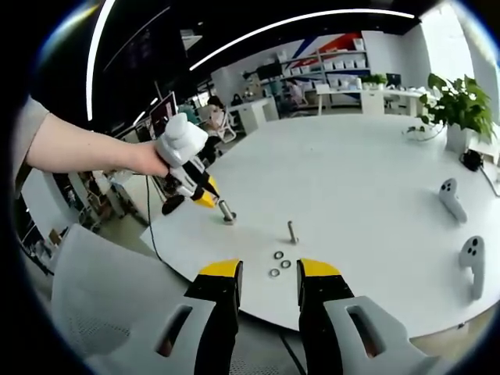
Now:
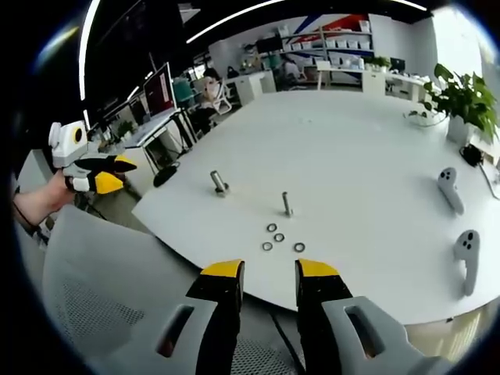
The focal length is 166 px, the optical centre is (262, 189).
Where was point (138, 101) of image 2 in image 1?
[144, 127]
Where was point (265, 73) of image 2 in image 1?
[267, 100]
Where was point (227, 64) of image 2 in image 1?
[230, 92]
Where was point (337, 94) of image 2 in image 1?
[338, 116]
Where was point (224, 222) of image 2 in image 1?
[232, 250]
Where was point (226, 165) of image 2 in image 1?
[232, 194]
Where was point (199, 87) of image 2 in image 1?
[204, 115]
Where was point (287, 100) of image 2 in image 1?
[290, 127]
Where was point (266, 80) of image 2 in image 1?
[268, 107]
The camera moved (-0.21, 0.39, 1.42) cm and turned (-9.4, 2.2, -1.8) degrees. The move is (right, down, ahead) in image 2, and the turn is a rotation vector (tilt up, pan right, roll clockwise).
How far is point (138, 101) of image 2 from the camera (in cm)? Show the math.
Same point in image 1: (144, 127)
Lens distortion: too large to triangulate
Depth ≈ 325.7 cm
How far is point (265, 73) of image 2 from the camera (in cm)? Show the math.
Same point in image 1: (267, 100)
Lens distortion: too large to triangulate
Depth ≈ 351.8 cm
